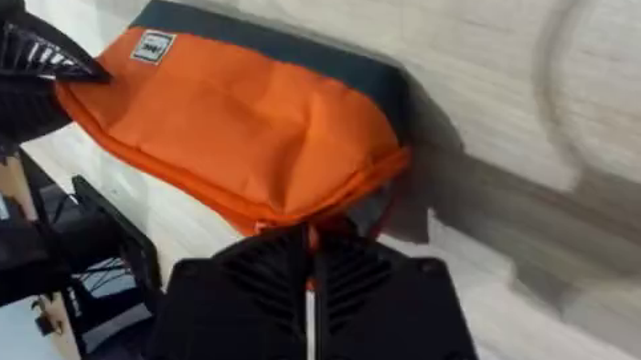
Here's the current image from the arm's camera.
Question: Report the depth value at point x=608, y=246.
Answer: approximately 18.3 centimetres

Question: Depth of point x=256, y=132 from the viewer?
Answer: approximately 21.8 centimetres

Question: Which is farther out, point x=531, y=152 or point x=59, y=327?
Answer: point x=59, y=327

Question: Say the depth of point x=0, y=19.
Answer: approximately 25.5 centimetres

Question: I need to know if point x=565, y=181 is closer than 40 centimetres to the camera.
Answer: yep

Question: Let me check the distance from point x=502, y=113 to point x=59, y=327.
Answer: approximately 240.2 centimetres

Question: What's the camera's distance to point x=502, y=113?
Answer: approximately 19.5 centimetres

